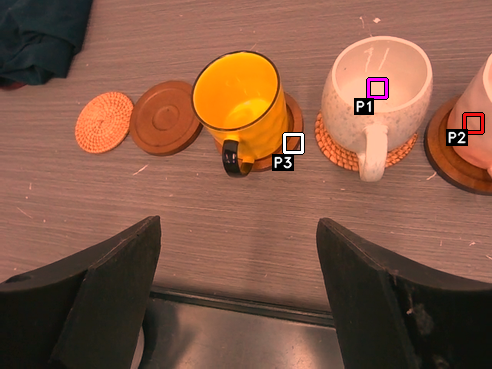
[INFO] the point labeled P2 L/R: right
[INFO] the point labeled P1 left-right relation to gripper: right
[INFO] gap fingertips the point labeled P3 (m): 0.21
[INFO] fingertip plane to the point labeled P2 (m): 0.12
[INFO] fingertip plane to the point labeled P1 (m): 0.18
